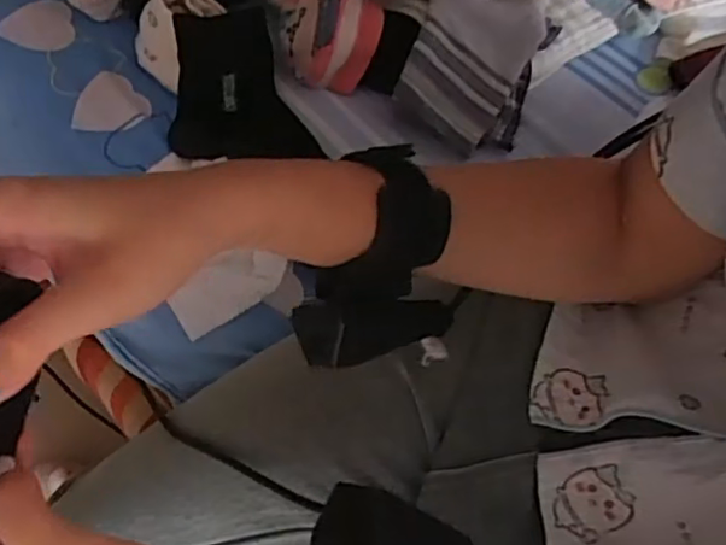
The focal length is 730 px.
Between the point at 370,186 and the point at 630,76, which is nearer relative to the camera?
the point at 370,186

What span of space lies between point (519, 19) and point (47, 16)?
37.3cm

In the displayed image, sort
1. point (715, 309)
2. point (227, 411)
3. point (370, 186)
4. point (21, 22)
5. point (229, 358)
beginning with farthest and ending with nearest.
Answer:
point (21, 22) → point (229, 358) → point (227, 411) → point (715, 309) → point (370, 186)

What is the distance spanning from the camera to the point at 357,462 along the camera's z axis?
415 millimetres

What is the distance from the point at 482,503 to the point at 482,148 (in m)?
0.28

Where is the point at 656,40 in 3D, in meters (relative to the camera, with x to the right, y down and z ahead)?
(0.226, -0.183, 0.618)

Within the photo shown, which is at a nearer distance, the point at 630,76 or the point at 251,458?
the point at 251,458

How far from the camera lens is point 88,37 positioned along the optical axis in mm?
575

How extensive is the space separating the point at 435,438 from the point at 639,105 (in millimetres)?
338

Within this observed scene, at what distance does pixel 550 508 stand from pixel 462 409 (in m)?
0.06

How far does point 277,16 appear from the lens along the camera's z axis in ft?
1.89

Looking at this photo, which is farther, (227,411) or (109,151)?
(109,151)

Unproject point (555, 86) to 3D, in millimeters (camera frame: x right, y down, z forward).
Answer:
(145, -145, 599)

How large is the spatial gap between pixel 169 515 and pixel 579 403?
9.36 inches

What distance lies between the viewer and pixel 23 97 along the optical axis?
1.786 ft

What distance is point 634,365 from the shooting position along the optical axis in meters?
0.40

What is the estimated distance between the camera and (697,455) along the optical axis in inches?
13.76

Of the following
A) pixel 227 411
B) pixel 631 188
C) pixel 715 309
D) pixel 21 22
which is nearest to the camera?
pixel 631 188

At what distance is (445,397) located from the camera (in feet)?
1.36

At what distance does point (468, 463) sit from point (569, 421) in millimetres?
56

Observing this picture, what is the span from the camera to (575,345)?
0.41 m

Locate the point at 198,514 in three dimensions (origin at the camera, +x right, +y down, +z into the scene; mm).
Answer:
(-97, 142, 421)

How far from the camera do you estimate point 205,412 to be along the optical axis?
0.45 m
